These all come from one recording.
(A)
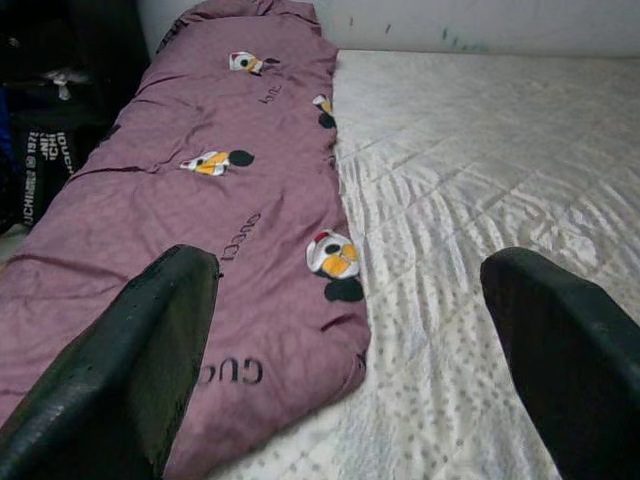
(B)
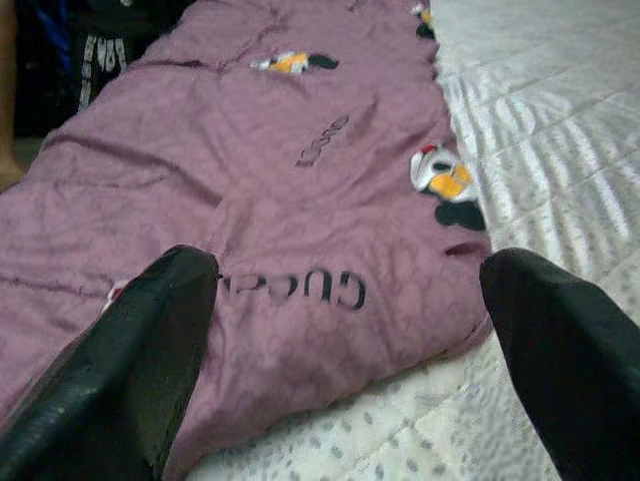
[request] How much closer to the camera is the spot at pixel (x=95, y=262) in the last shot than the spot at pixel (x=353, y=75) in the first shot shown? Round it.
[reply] 0.83m
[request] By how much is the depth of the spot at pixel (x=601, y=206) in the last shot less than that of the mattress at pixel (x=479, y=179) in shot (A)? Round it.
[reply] 0.33m
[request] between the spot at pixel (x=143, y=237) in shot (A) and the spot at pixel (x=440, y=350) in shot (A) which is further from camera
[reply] The spot at pixel (x=143, y=237) in shot (A)
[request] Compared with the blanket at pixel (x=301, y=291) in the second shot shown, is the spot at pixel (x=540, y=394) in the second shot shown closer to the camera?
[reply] Yes
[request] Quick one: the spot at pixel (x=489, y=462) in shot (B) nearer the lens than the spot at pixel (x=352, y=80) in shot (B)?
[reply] Yes
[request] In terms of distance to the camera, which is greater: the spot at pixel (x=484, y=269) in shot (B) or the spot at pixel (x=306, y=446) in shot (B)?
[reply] The spot at pixel (x=306, y=446) in shot (B)
